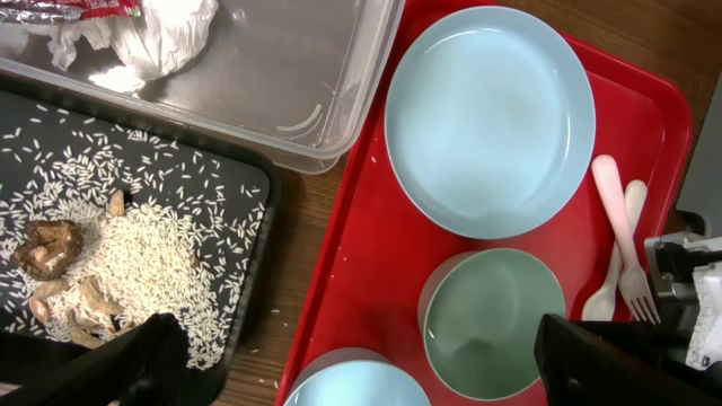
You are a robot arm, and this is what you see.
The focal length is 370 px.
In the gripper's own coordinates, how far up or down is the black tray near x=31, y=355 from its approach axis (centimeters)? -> 14 cm down.
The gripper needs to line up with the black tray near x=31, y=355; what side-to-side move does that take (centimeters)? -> 23 cm to the left.
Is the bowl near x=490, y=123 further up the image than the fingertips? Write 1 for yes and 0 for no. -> 1.
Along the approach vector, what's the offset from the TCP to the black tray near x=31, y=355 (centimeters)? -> 11 cm.
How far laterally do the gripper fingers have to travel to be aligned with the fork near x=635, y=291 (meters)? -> 0.25 m to the right.
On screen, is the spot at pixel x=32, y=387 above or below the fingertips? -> Below.
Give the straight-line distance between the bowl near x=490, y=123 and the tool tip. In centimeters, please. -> 26 cm.
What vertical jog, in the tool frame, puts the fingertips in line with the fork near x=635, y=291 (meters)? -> 0.15 m down.
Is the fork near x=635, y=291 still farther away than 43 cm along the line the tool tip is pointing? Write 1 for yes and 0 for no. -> 0
